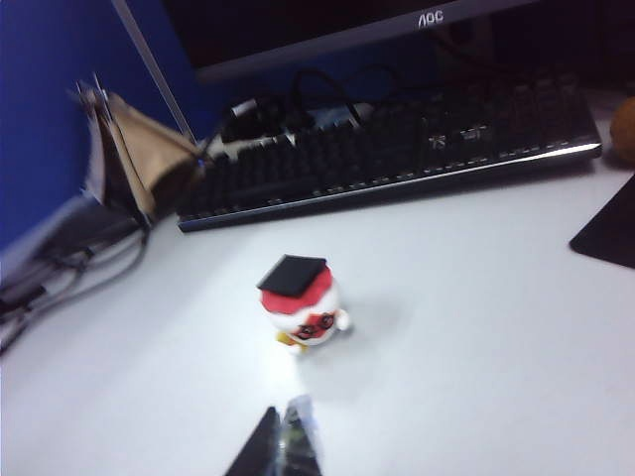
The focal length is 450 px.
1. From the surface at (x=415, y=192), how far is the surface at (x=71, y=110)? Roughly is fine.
21 in
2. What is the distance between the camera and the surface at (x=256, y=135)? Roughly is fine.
26 in
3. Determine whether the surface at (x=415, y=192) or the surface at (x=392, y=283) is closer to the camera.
the surface at (x=392, y=283)
